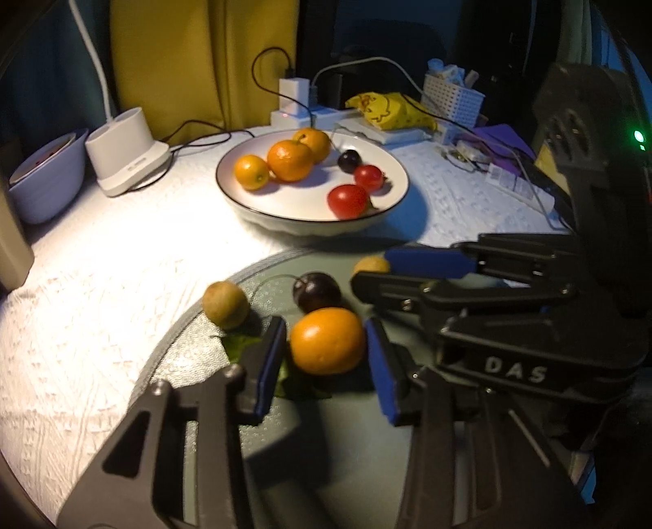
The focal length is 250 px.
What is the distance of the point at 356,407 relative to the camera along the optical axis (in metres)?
0.111

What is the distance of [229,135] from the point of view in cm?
32.3

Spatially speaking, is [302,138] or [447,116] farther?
[447,116]

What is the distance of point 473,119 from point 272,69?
0.393 meters

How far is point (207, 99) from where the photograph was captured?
277 mm

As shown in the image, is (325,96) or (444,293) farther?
(325,96)

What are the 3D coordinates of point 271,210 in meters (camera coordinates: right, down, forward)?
(-0.044, -0.044, 0.202)

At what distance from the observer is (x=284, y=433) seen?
99 millimetres

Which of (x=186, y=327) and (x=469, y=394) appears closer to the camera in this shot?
(x=469, y=394)

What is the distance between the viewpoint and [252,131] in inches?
13.32

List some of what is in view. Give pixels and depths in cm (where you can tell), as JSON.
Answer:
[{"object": "pale bowl", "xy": [45, 179]}, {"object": "dark cherry", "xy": [317, 290], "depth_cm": 12.8}, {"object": "orange kumquat", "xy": [327, 341], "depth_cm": 10.4}, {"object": "white plate", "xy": [245, 204]}, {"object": "white basket", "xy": [452, 98], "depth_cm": 33.9}, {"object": "round grey mat", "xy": [183, 350], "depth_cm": 12.0}]

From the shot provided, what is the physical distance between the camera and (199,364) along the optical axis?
4.56 inches

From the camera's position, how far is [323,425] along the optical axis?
0.338ft

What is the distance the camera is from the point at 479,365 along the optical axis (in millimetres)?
59

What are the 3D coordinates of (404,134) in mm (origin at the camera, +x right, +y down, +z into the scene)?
(122, -197, 330)

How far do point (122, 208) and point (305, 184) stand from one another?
20.1 cm

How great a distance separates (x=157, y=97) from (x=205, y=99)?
74 mm

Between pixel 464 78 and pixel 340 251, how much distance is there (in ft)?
1.574
